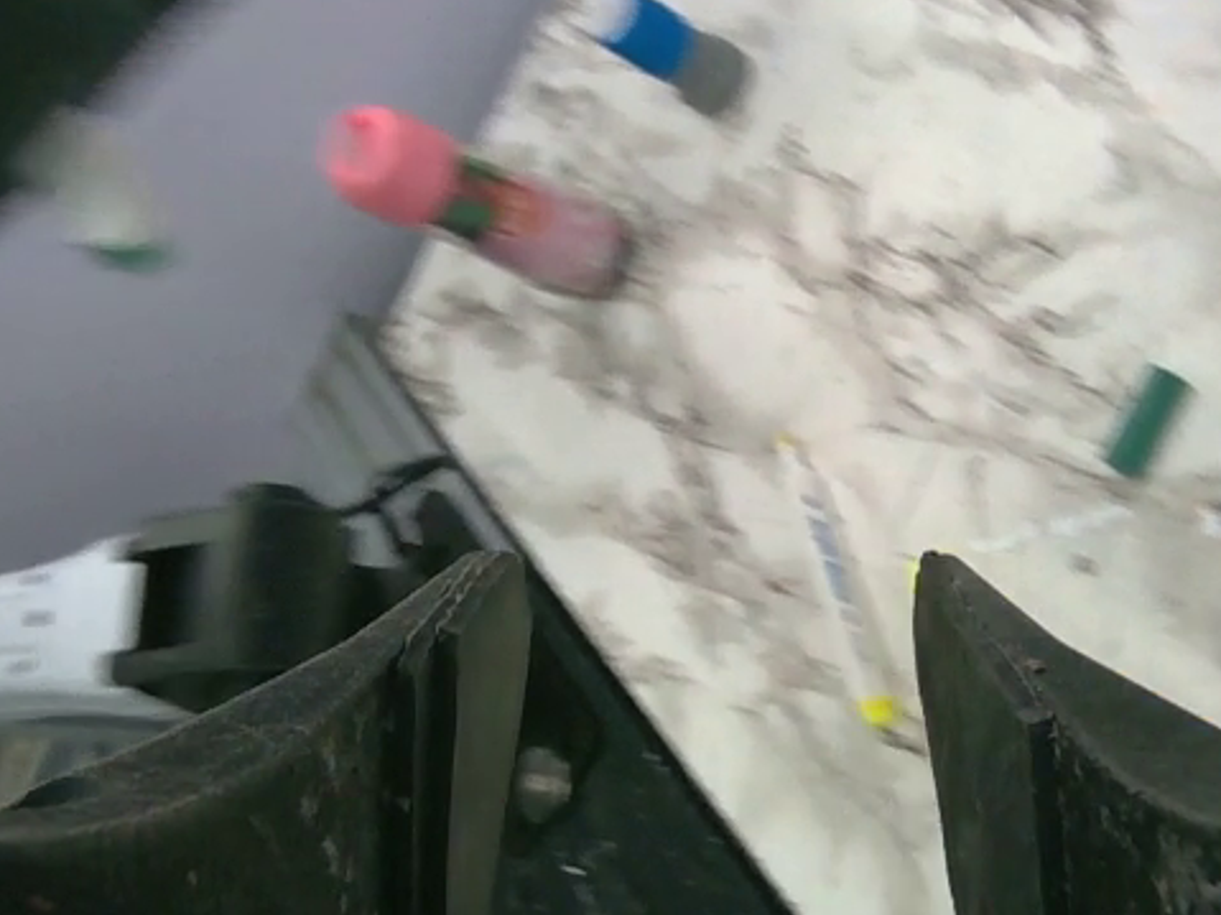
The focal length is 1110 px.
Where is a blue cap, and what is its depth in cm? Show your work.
Location: (641, 29)
Endpoints: (601, 5), (688, 59)
Size in pixels = √((688 - 601)² + (59 - 5)²) = 102 px
True size ≈ 4.0 cm
Depth = focal length · true size / size in pixels = 1110 · 4.0 / 102 = 43.5 cm
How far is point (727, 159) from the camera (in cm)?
47.5
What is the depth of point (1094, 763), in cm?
7.7
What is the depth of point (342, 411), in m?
0.675
